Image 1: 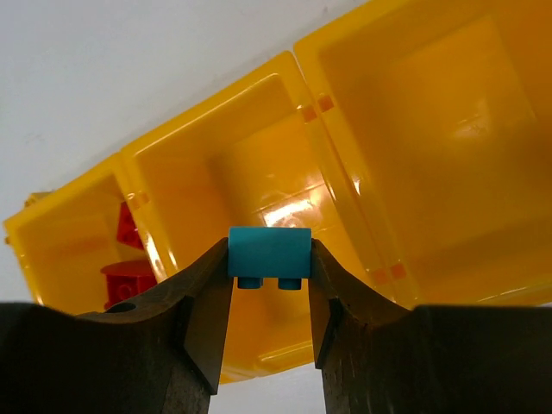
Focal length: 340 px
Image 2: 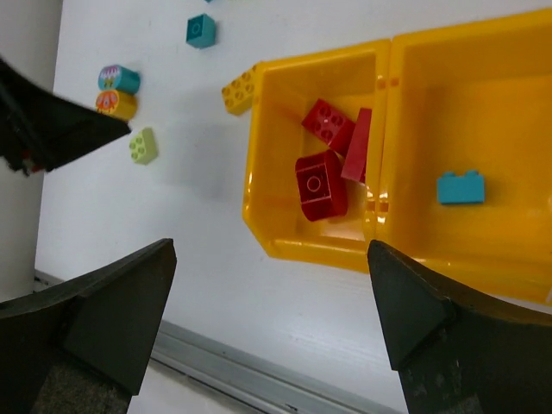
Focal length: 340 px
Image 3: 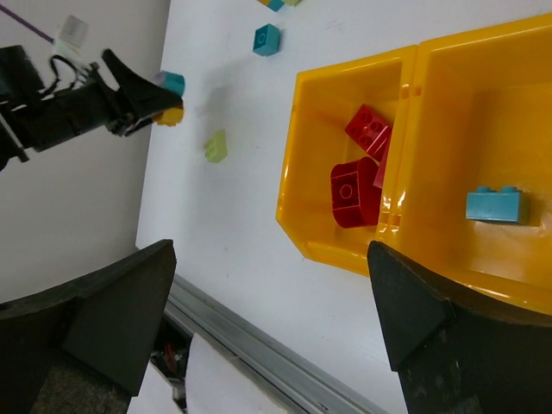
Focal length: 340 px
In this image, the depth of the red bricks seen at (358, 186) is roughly 11.6 inches.
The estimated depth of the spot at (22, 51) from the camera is 15.5 inches.
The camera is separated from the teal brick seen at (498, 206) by 8.7 inches.
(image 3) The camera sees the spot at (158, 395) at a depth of 25.6 inches.
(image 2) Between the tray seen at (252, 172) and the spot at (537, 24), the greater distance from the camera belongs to the tray seen at (252, 172).
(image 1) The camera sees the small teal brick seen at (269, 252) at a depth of 5.2 inches.
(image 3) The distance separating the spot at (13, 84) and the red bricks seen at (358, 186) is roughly 16.1 inches.
